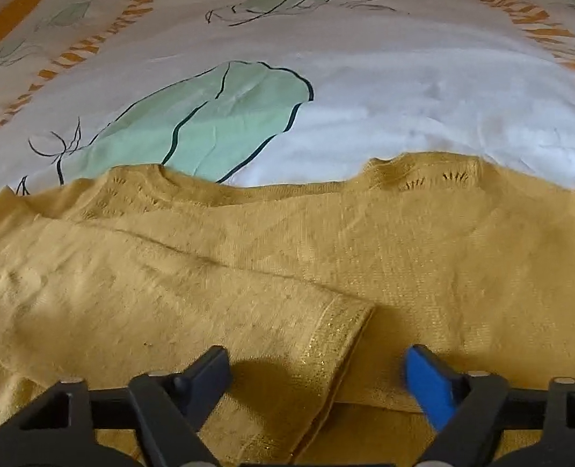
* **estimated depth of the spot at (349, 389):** 13.7 cm
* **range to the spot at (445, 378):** 9.1 cm
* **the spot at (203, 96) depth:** 37.9 cm
